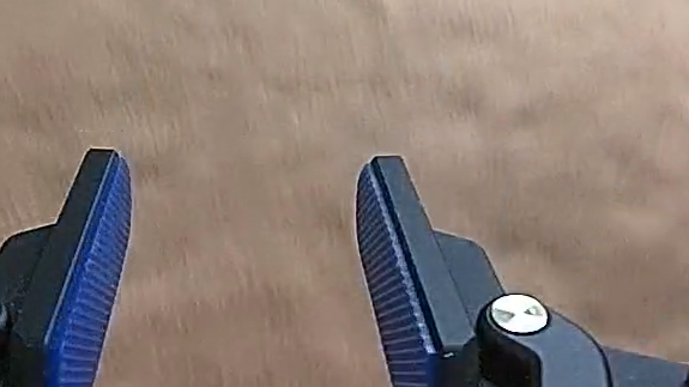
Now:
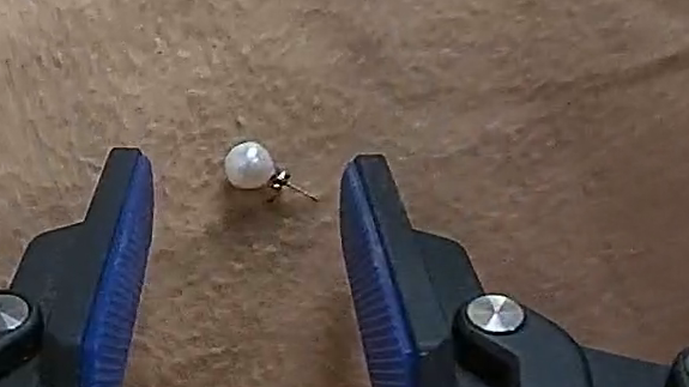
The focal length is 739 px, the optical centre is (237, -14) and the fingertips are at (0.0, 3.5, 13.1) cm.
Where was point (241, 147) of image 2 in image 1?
out of view
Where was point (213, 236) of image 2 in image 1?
out of view
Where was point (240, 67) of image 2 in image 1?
[301, 350]
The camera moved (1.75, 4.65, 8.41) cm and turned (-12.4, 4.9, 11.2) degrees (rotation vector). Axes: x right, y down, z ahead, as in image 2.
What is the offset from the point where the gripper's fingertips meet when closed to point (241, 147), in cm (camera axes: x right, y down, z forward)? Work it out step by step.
Match in image 1: out of view, so can't triangulate
Depth by eye ≈ 13.4 cm
Right of the camera = (x - centre x) × depth / focal length = (241 - 237) × 13.4 / 739 = 0.1 cm
Down from the camera = (y - centre y) × depth / focal length = (147 - (-14)) × 13.4 / 739 = 2.9 cm
From the fingertips = (right, down, depth) - fingertips = (0.1, 2.9, 13.4) - (0.0, 3.5, 13.1) = (0.1, -0.6, 0.3) cm
Between the fingers? yes
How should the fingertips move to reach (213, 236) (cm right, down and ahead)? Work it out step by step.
Match in image 1: out of view, so can't triangulate
Depth by eye ≈ 13.2 cm
Right of the camera ≈ -0.4 cm
Down from the camera ≈ 4.7 cm
From the fingertips = (right, down, depth) - fingertips = (-0.4, 4.7, 13.2) - (0.0, 3.5, 13.1) = (-0.4, 1.2, 0.1) cm
Between the fingers? maybe
